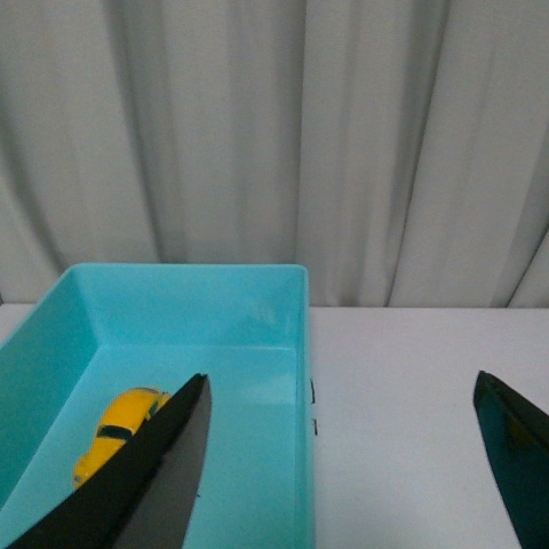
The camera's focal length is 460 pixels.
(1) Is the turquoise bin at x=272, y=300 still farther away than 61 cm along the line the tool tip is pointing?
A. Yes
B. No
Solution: B. No
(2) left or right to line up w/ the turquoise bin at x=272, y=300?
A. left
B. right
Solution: A. left
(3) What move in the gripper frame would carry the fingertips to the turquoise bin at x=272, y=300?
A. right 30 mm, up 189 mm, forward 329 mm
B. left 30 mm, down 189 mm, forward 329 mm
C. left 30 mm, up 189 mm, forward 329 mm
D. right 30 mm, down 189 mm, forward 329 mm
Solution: B. left 30 mm, down 189 mm, forward 329 mm
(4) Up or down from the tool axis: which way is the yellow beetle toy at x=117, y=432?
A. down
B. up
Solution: A. down
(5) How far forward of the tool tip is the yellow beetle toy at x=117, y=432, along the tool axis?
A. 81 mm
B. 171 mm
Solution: B. 171 mm
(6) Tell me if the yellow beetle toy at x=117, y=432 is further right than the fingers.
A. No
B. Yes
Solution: A. No
